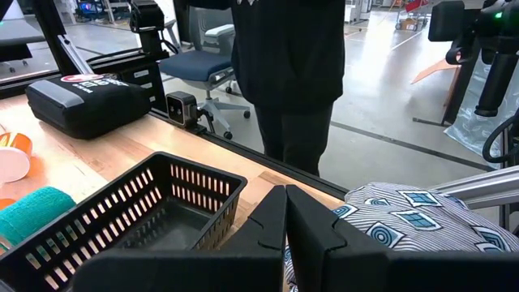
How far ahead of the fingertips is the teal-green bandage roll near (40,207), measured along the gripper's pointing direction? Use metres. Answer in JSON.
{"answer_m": 0.100}
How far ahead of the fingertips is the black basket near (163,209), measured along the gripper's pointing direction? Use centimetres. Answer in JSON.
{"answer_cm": 14.0}
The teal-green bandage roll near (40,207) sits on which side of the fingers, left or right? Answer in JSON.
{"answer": "left"}
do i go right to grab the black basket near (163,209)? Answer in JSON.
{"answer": false}
